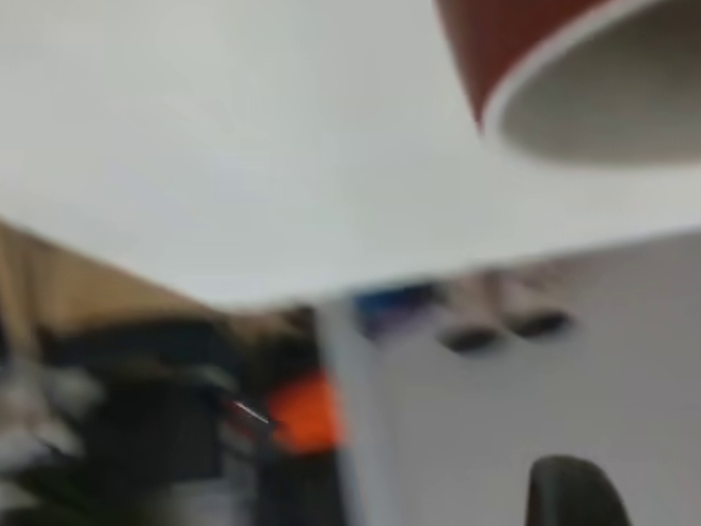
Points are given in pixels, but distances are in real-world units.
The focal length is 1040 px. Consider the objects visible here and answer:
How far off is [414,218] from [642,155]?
38.9 centimetres

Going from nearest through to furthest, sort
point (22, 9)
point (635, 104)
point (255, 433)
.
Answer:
1. point (635, 104)
2. point (22, 9)
3. point (255, 433)

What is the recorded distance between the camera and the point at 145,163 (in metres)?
0.42

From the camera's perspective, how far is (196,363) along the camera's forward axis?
286.1 centimetres

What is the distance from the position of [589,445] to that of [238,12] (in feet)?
4.20

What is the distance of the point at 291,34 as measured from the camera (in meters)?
0.33

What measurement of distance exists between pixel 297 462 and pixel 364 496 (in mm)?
1870

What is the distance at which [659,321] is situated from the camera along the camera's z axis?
148.7cm

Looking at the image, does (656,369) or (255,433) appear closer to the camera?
(656,369)

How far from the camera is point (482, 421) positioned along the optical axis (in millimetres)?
1534

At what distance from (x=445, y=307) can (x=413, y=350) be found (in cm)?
11.3

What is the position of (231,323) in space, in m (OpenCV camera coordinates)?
(-0.351, 0.178, 3.056)

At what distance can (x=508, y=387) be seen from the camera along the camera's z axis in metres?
1.53

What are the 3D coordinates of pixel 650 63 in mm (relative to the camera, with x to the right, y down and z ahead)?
(48, -32, 169)

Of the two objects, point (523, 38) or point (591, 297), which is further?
point (591, 297)

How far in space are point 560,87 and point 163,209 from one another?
344mm

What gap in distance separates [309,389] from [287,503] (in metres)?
0.41

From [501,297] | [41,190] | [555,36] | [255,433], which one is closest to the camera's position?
[555,36]

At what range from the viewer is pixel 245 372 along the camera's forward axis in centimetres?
316.5

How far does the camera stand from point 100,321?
8.967 feet

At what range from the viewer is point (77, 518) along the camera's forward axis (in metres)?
3.06

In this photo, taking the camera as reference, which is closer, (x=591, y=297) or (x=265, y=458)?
(x=591, y=297)

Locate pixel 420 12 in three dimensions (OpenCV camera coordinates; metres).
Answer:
(0.022, -0.078, 0.327)
